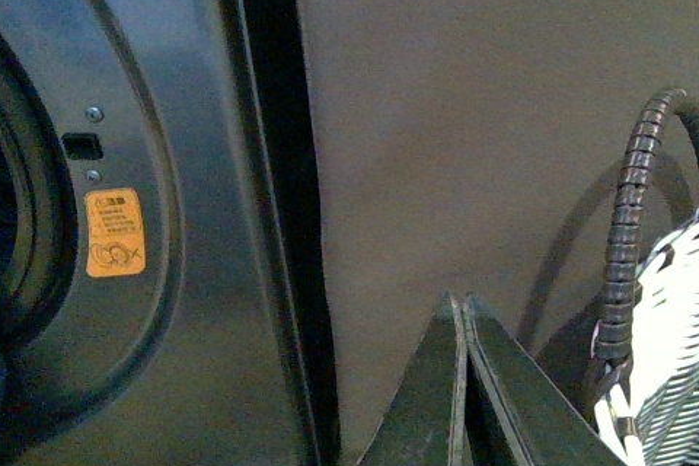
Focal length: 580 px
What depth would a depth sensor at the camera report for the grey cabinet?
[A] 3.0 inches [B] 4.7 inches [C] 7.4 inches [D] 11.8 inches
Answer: [D]
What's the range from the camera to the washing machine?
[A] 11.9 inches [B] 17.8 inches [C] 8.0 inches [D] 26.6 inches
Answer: [A]
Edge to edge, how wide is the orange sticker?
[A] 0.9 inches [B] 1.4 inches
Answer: [B]
